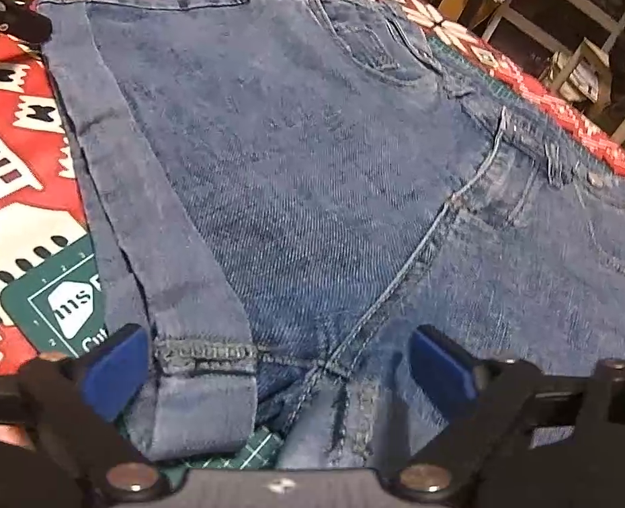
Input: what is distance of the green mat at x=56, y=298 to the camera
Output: Around 17.4cm.
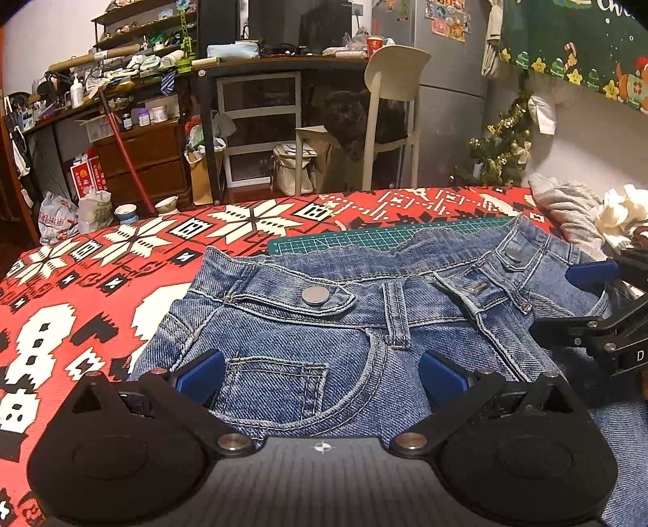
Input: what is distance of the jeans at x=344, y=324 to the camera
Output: Around 16.7cm.
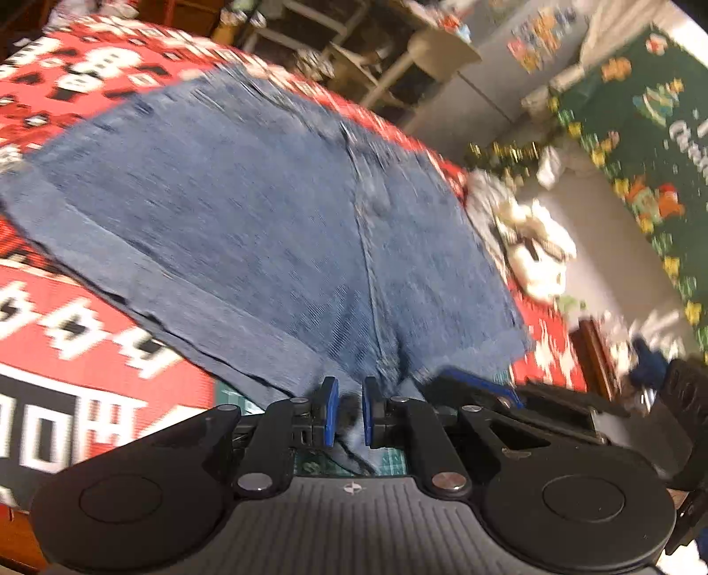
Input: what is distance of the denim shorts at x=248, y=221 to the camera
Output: Around 20.9cm.
